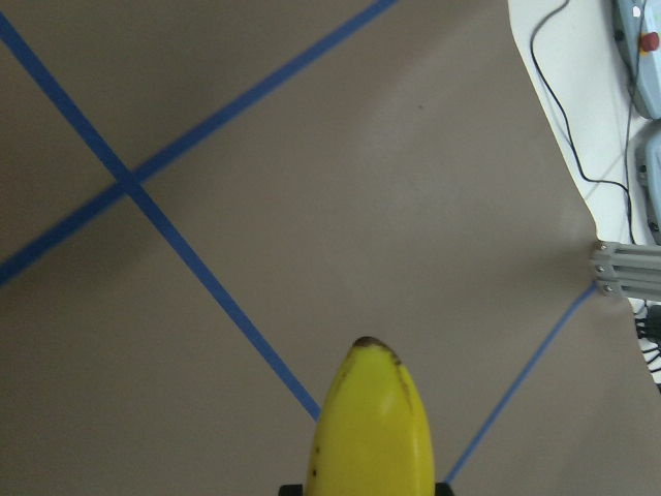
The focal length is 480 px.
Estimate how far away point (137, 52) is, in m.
0.316
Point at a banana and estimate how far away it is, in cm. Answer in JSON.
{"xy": [373, 441], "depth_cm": 13.8}
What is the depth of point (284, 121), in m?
0.372
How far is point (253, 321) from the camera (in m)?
0.370
